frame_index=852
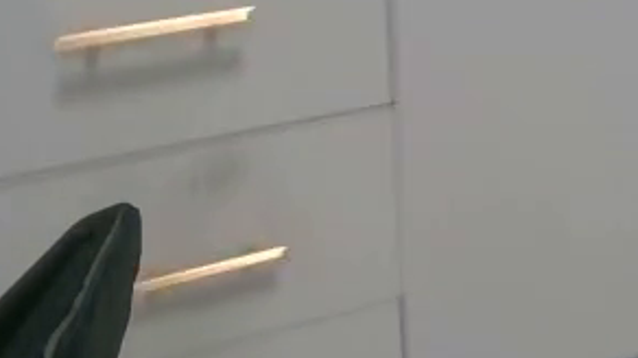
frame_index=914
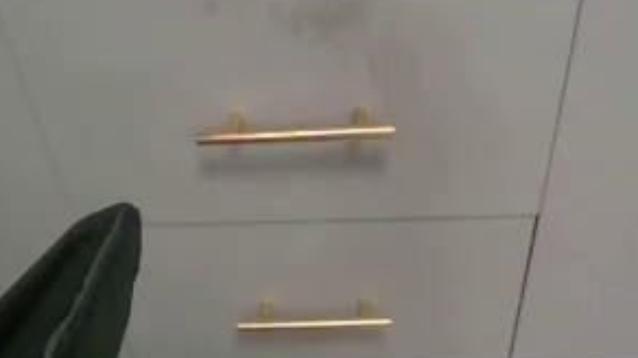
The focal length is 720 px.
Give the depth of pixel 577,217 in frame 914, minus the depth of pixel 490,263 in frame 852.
-7.4 inches.
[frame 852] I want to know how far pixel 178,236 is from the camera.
27.0 inches.
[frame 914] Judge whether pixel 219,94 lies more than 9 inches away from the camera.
Yes.
